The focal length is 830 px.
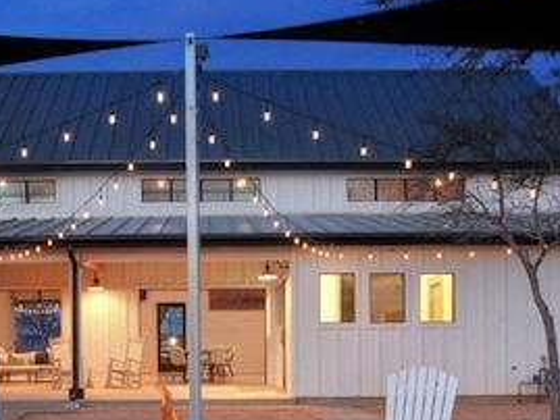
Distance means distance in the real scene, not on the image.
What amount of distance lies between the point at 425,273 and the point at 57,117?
9.12 meters

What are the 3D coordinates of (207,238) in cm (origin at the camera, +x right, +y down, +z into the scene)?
(-116, 45, 1309)

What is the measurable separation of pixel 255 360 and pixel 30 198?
20.0 feet

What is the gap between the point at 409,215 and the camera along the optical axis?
16.1 m

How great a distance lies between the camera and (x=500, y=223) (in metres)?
11.3

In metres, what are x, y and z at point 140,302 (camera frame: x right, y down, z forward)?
(-2.92, 1.93, 17.02)

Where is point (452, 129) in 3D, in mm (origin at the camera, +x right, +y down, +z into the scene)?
(2205, -1003, 11319)

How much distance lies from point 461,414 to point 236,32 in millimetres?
8882

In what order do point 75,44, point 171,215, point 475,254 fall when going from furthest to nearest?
point 171,215 → point 475,254 → point 75,44

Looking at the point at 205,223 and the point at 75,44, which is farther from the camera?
the point at 205,223

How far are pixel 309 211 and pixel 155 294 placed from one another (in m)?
3.67

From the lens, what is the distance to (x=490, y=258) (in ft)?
46.8

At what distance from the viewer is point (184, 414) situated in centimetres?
1112

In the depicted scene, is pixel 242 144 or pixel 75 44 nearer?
pixel 75 44

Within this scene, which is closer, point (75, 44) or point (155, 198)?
point (75, 44)

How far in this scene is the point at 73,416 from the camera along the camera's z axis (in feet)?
37.9

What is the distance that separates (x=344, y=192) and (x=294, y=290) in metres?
4.31

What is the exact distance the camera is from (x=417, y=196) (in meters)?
17.4

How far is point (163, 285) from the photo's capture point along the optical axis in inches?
677

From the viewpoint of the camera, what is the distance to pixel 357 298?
14.0m

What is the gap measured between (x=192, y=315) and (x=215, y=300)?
1295cm

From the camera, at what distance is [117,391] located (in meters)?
14.8

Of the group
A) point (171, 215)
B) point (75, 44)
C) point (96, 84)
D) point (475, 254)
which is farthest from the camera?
point (96, 84)
